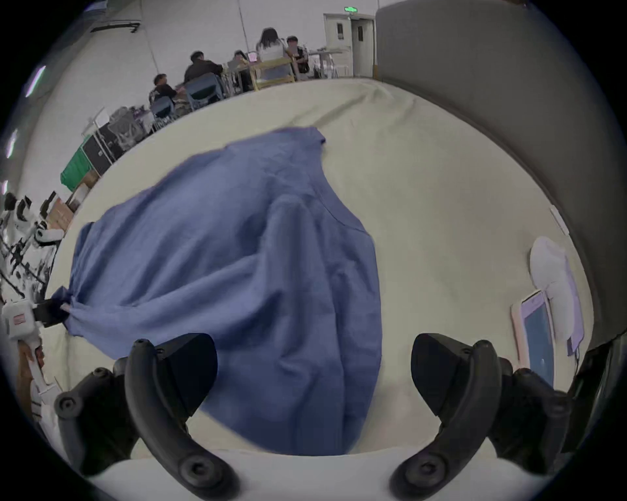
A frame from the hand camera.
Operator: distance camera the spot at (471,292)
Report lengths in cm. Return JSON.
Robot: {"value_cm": 12.3}
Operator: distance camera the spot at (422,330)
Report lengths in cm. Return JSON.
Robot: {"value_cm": 11.5}
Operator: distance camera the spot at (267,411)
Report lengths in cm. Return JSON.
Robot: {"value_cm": 9.1}
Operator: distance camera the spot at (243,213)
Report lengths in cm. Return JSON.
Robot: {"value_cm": 17.1}
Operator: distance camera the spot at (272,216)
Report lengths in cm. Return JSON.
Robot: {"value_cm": 16.9}
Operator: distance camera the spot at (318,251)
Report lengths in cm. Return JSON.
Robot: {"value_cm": 15.7}
